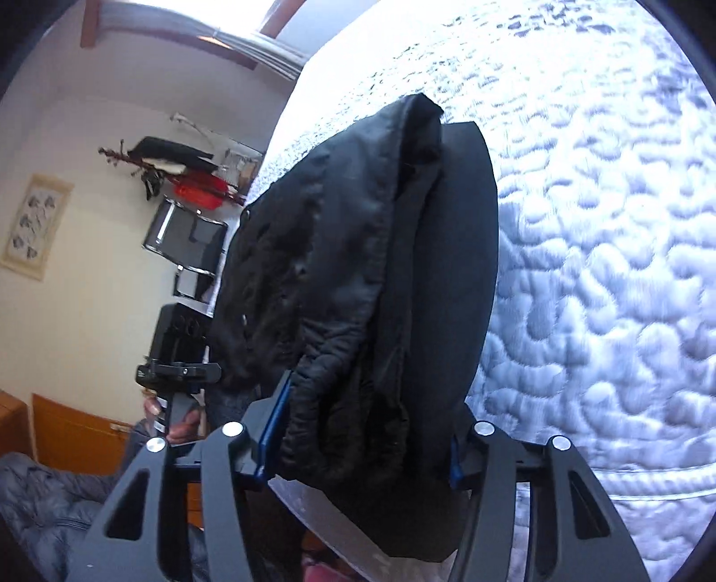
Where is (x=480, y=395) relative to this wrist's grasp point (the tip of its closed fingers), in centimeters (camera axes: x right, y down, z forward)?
(6.8, 1.5, 1.1)

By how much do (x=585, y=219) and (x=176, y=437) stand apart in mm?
437

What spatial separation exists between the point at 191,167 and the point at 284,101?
39.14 inches

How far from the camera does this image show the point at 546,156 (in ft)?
0.412

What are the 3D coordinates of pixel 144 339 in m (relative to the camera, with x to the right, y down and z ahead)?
(-1.774, 0.289, 1.783)

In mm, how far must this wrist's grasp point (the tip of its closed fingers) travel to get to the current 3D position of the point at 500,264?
103

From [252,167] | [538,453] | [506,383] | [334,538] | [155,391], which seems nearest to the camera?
[538,453]

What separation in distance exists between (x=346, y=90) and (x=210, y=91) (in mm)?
2154

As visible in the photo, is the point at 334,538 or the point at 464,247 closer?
the point at 464,247

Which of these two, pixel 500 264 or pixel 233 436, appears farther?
pixel 500 264

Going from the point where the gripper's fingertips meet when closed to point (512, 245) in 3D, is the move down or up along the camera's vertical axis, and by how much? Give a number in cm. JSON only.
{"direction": "up", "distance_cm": 7.1}

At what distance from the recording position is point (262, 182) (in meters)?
0.823

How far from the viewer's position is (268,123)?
2.123m

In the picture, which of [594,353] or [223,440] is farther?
[594,353]

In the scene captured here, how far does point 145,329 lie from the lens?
1.789 m

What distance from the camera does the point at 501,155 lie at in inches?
6.07

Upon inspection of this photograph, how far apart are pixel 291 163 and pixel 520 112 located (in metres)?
0.599

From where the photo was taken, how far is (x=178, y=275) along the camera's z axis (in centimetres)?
164.1

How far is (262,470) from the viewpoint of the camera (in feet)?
0.215

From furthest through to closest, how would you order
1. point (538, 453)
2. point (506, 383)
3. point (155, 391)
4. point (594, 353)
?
point (155, 391) > point (506, 383) > point (594, 353) > point (538, 453)

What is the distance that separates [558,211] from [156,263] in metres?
2.504

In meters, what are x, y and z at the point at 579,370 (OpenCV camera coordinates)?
(0.104, 0.031, 0.097)

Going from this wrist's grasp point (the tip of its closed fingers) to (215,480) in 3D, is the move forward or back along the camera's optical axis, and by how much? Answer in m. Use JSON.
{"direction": "back", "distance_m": 0.076}

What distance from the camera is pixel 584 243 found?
0.340 feet

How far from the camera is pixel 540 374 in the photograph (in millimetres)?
114

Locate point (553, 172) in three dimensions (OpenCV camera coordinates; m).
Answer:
(0.117, -0.080, 0.121)

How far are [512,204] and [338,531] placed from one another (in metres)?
0.299
